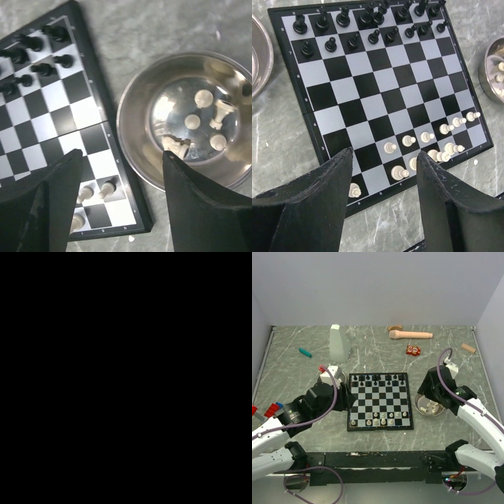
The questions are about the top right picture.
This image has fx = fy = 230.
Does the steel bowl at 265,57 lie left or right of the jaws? left
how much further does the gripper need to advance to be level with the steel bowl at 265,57 14.8 cm
